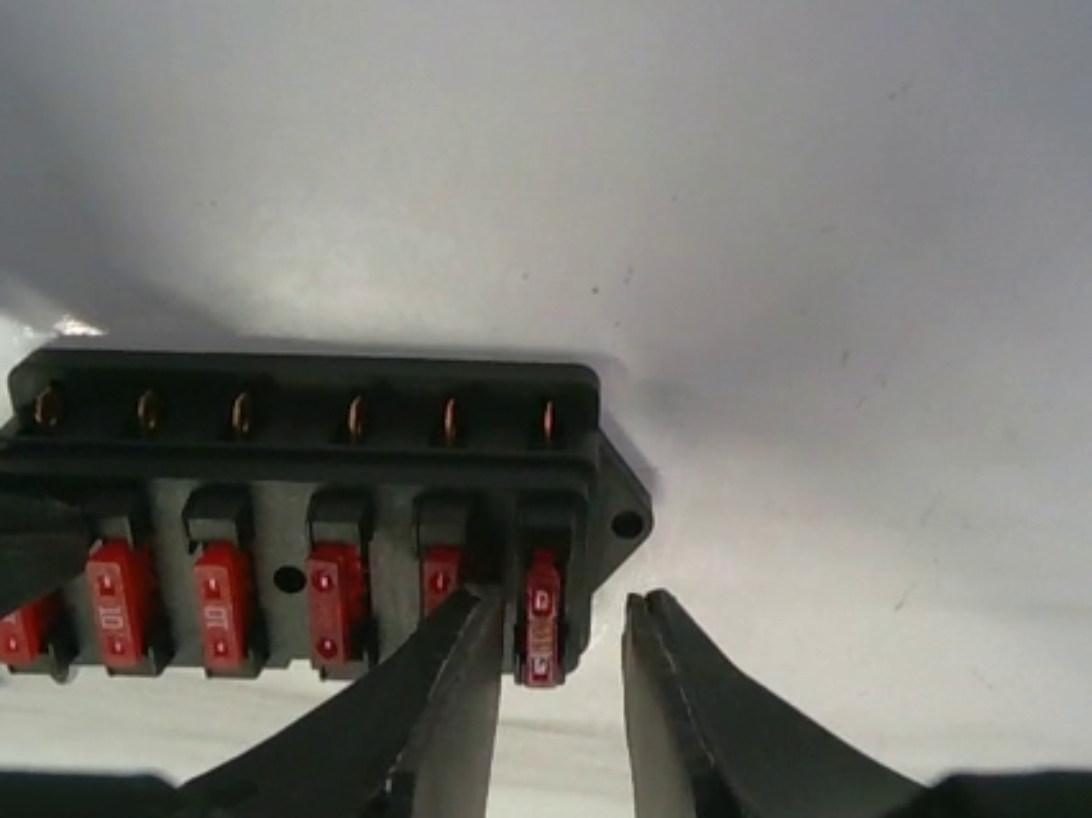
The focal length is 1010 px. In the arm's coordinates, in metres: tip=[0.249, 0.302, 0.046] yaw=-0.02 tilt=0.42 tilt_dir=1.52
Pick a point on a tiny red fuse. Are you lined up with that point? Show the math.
Tiny red fuse: at (540, 596)
Spot straight below the gripper: (542, 608)
Offset right in the image ~ 0.000 m
Offset up in the image ~ 0.003 m
Image right, in the arm's axes = (cos(yaw), sin(yaw)) = (cos(-0.02), sin(-0.02)) = (1.000, -0.020)
Image up, in the arm's axes = (-sin(yaw), cos(yaw)) = (0.020, 1.000)
Move = offset right * image right + offset up * image up = 0.000 * (1.000, -0.020) + 0.003 * (0.020, 1.000) = (0.000, 0.003) m
Goal = tip + move = (0.249, 0.302) + (0.000, 0.003) = (0.249, 0.305) m
Distance to move = sqrt(0.000**2 + 0.003**2) = 0.003 m
Lined up (within 0.02 m)? 0.003 < 0.02, so yes
